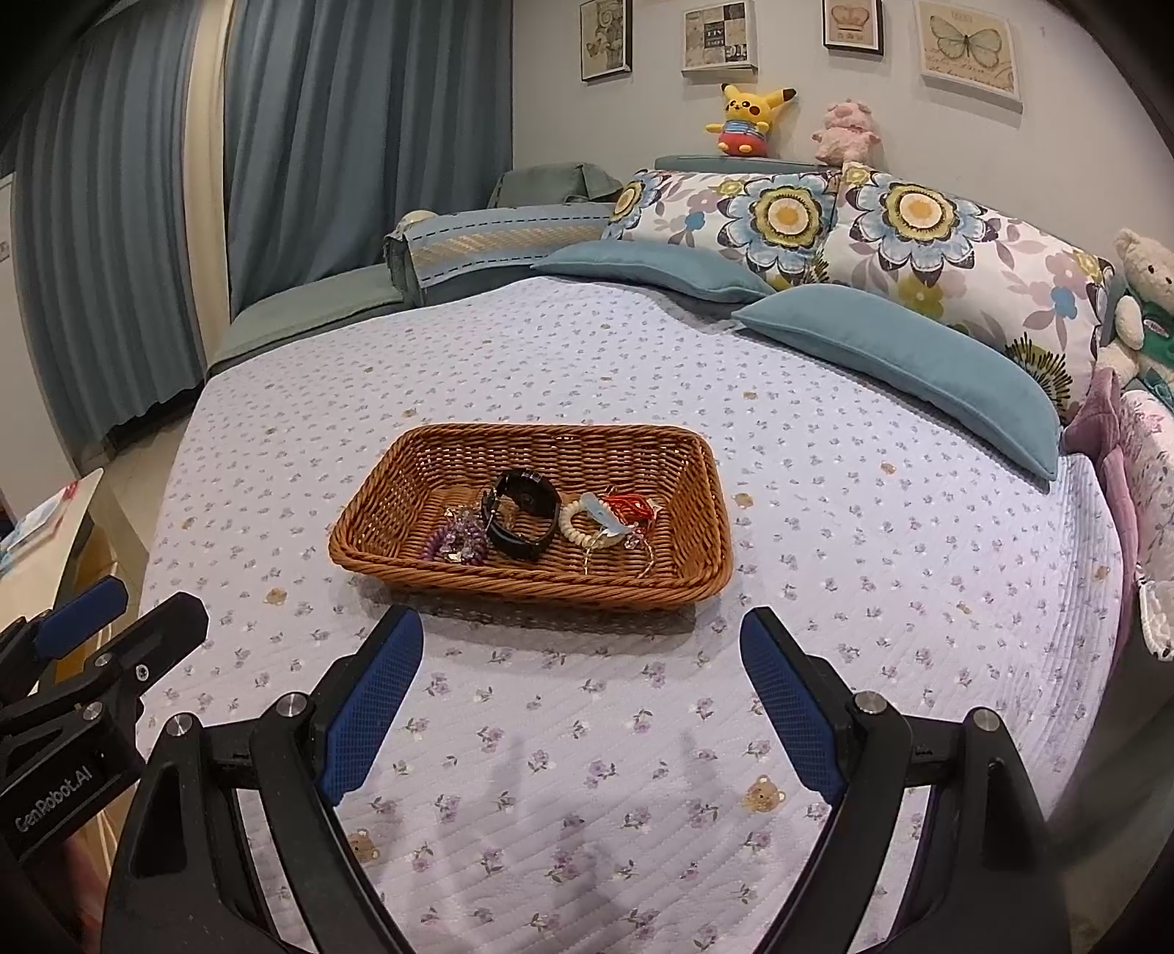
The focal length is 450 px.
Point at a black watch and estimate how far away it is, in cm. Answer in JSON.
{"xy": [527, 488], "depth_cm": 36.1}
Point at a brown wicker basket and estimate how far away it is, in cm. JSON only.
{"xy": [442, 465], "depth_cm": 43.6}
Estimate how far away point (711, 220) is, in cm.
94.2
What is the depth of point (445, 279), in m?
1.107
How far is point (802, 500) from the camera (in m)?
0.430
